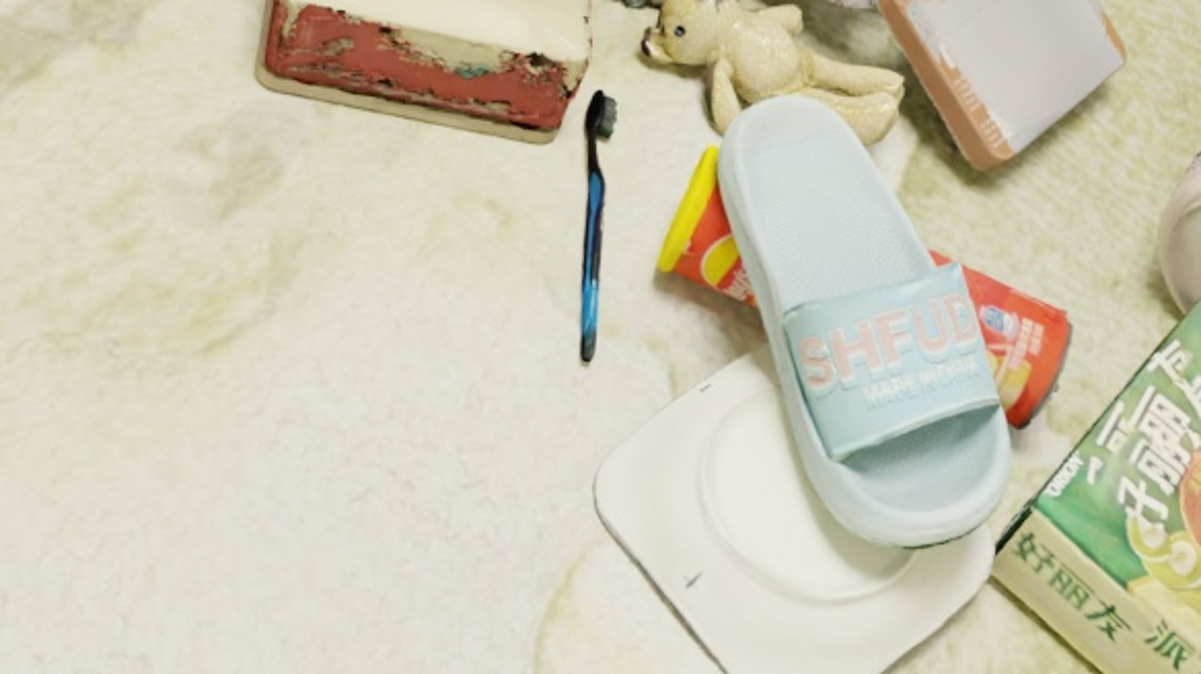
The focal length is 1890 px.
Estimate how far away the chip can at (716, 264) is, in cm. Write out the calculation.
Opposite edges: (679, 206), (1059, 377)
Physical size across the view: about 22.1 cm
Size in pixels = sqrt((1059 - 679)^2 + (377 - 206)^2) = 417 px
Depth = focal length * physical size / size in pixels = 1890 * 22.1 / 417 = 100.2 cm
